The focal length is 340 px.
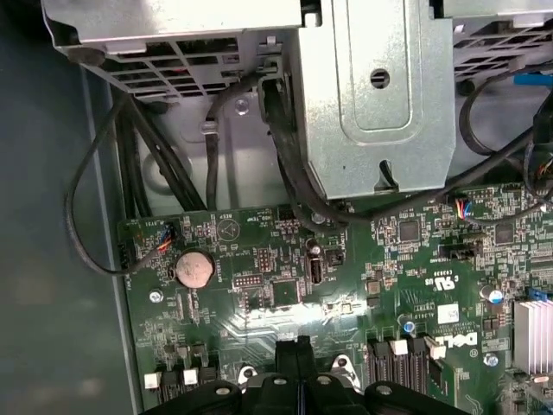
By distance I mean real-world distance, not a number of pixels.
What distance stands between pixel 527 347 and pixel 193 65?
0.236 metres

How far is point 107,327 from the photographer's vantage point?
0.171 metres

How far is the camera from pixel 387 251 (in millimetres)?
197

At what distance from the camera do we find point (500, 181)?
0.668ft

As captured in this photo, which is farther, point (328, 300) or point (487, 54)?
point (328, 300)

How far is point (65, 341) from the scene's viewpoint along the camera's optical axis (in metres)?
0.135

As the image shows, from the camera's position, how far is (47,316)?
12.5 centimetres

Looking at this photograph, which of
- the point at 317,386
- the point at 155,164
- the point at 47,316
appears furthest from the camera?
the point at 155,164

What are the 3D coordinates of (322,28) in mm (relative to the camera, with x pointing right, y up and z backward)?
(14, 55, -102)

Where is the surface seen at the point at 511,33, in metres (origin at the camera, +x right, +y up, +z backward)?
(0.088, 0.066, -0.126)

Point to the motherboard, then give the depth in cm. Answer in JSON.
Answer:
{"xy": [289, 311], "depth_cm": 19.8}

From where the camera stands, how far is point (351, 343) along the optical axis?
202mm

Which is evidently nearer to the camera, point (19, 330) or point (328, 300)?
point (19, 330)

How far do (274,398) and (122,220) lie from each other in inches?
5.51

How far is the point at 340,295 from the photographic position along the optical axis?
7.81 inches

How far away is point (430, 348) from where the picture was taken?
0.188 meters

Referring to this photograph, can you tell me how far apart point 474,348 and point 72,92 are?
26.2cm

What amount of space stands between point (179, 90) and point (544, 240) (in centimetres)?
22.5
